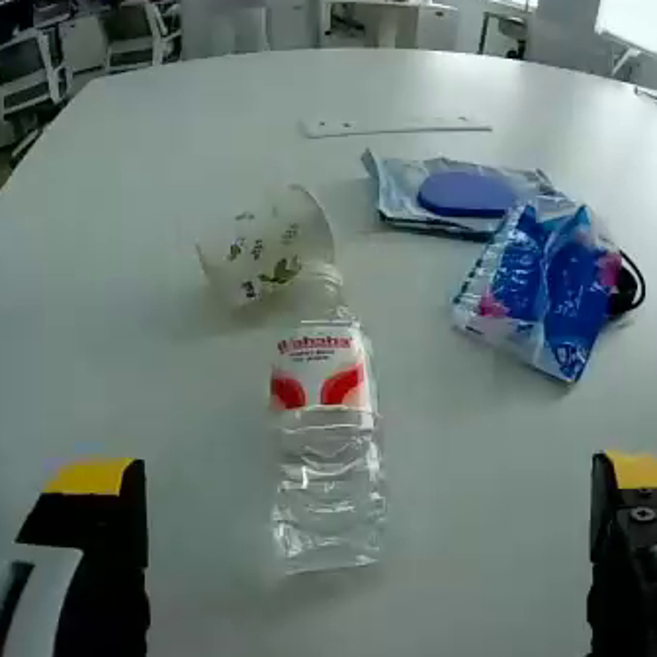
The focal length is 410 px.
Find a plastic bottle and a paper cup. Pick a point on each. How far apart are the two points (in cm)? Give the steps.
Plastic bottle: pixel (323, 401), depth ≈ 17.4 cm
Paper cup: pixel (253, 255), depth ≈ 25.4 cm
Gap across the image ≈ 8.7 cm
Depth gap = 25.4 − 17.4 = 8.0 cm
Distance = √(gap across the image² + depth gap²) = √(8.7² + 8.0²) = 11.8 cm
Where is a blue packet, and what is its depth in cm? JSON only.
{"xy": [540, 284], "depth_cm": 26.7}
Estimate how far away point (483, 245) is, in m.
0.362
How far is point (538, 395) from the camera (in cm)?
24.6
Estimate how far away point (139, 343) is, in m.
0.251
